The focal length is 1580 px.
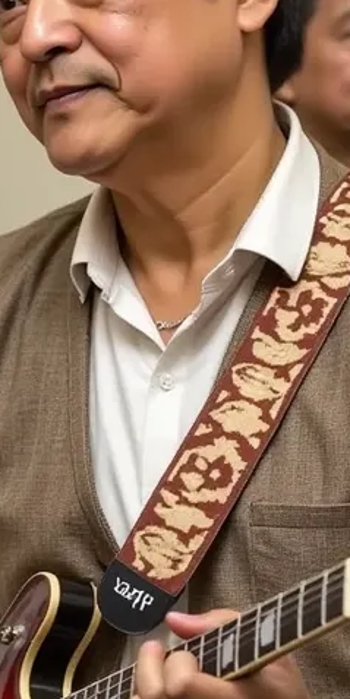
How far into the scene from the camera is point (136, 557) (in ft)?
4.36

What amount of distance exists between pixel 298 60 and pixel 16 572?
1.88 ft

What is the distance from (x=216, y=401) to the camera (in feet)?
4.44

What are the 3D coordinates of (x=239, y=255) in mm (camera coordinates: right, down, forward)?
(57, -84, 1405)

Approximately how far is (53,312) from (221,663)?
56 cm

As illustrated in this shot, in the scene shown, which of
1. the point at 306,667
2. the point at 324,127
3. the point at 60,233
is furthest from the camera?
the point at 324,127

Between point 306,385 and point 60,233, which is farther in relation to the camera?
point 60,233

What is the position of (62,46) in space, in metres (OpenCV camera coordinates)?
(-0.10, -0.27, 1.39)

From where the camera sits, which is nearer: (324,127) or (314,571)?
(314,571)

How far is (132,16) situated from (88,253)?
9.8 inches

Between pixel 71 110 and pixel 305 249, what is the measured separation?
242mm

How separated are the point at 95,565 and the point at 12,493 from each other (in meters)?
0.11

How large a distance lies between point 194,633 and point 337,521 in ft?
0.81

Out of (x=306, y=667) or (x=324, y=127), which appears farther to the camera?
(x=324, y=127)

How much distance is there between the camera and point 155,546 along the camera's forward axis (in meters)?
1.32

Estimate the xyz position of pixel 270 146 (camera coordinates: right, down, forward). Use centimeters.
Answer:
(9, -19, 150)

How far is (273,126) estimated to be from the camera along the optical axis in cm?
151

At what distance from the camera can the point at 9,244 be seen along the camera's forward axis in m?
1.66

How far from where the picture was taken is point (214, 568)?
133cm

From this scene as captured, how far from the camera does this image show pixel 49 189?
280 centimetres

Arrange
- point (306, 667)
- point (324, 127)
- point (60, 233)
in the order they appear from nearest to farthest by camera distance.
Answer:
point (306, 667) < point (60, 233) < point (324, 127)

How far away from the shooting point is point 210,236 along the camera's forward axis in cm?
148

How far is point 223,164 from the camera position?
146cm
